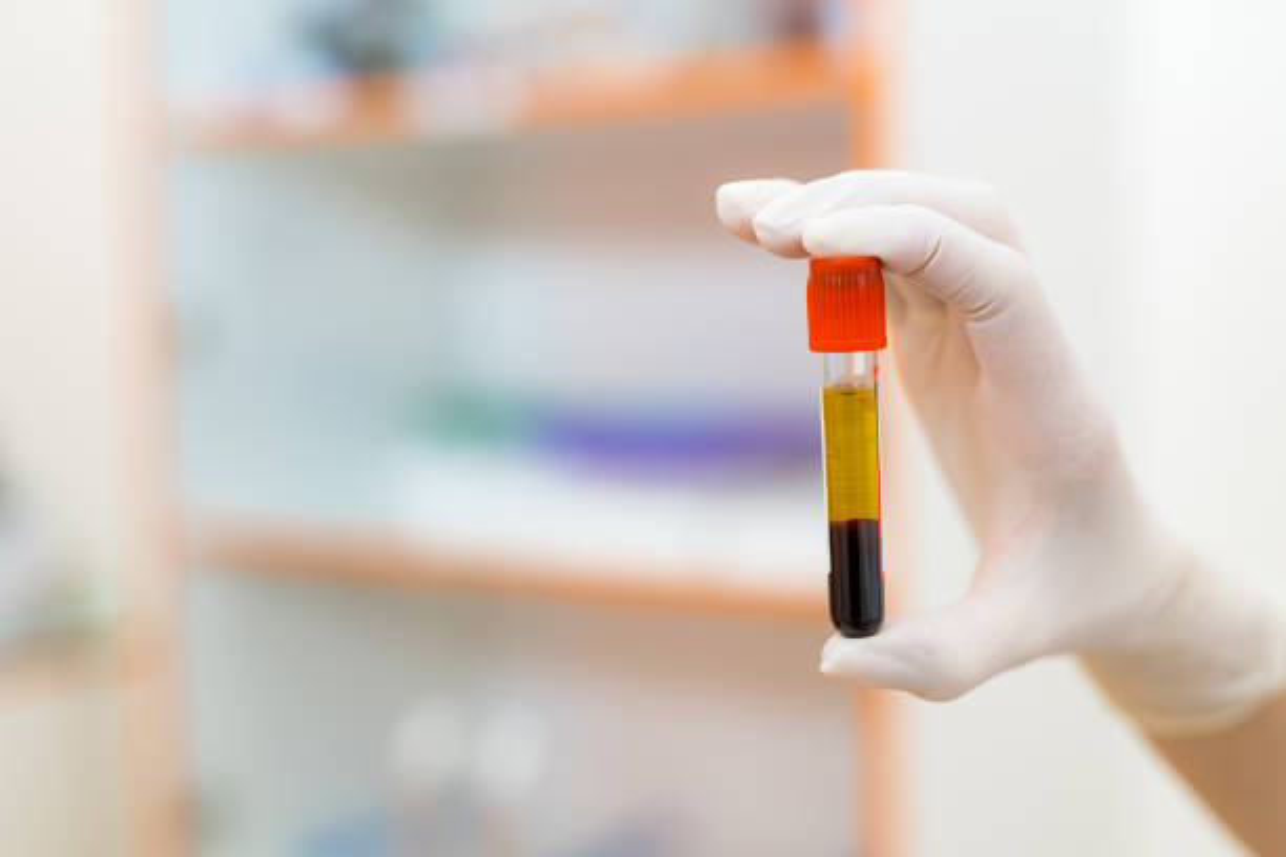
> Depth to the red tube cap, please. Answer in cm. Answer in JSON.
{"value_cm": 38.5}
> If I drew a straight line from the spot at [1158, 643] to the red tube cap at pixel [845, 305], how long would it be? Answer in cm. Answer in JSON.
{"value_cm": 14.0}
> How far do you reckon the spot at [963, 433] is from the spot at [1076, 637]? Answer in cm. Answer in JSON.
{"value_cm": 5.6}
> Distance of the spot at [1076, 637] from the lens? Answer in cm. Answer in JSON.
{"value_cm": 44.7}
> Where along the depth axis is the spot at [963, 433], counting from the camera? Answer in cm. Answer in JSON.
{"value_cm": 45.7}
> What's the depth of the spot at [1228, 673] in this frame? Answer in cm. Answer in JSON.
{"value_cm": 47.8}
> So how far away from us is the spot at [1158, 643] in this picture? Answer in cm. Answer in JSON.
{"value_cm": 46.4}
